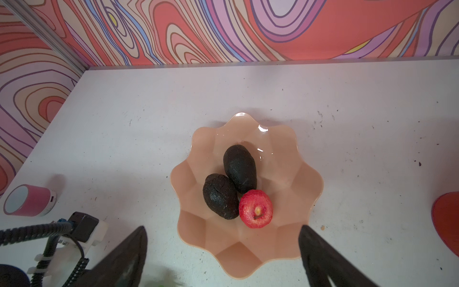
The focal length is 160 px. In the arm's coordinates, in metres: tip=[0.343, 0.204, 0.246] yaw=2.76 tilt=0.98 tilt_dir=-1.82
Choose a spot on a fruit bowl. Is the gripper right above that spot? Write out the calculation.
Fruit bowl: at (243, 247)
Where the gripper would land: (243, 235)
Gap right in the picture ~ -0.001 m
Gap up in the picture ~ -0.017 m
Picture right, in the arm's axes = (cos(yaw), sin(yaw)) = (cos(2.76), sin(2.76)) = (-0.928, 0.372)
Picture up, in the arm's axes = (-sin(yaw), cos(yaw)) = (-0.372, -0.928)
Move = gap right * picture right + gap up * picture up = -0.001 * (-0.928, 0.372) + (-0.017) * (-0.372, -0.928) = (0.007, 0.015) m
Goal = tip + move = (0.343, 0.204) + (0.007, 0.015) = (0.350, 0.219) m
Distance to move = sqrt(0.007**2 + 0.015**2) = 0.017 m
Lined up (within 0.02 m)? 0.017 < 0.02, so yes
